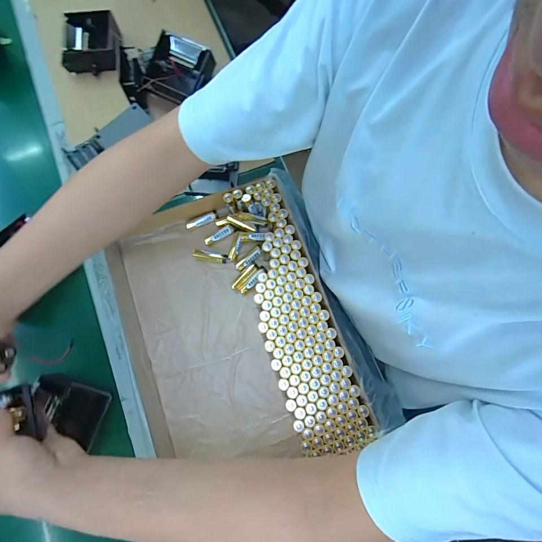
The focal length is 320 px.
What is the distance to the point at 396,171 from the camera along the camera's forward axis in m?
0.233

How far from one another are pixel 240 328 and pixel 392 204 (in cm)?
28.3

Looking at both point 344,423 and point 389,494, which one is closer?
point 389,494

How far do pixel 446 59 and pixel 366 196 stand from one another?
104mm

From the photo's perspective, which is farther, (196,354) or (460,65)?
(196,354)

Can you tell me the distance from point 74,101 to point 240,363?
1.768 feet

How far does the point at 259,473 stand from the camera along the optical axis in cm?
29.7

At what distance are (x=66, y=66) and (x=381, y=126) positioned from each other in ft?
1.870

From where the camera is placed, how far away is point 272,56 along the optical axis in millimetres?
262

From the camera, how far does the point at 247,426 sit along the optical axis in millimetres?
418

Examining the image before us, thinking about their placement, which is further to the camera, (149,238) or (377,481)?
(149,238)

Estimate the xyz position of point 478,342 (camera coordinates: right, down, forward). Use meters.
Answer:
(0.138, 0.048, 0.215)

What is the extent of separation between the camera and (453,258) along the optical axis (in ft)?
0.692

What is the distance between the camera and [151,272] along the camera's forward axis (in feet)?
1.564

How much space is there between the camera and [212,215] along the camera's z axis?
1.575ft

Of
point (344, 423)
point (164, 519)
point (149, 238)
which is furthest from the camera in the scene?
point (149, 238)

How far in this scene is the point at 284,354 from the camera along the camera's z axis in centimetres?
39.9

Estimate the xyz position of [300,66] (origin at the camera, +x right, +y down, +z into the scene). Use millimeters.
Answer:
(23, -160, 252)

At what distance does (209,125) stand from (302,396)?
0.315 m

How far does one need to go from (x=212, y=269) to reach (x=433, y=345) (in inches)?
12.37

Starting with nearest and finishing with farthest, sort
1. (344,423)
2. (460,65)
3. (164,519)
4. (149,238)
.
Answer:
(460,65) → (164,519) → (344,423) → (149,238)

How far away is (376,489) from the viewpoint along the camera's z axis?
0.246 metres

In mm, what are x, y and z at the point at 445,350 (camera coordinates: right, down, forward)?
(131, 59, 242)
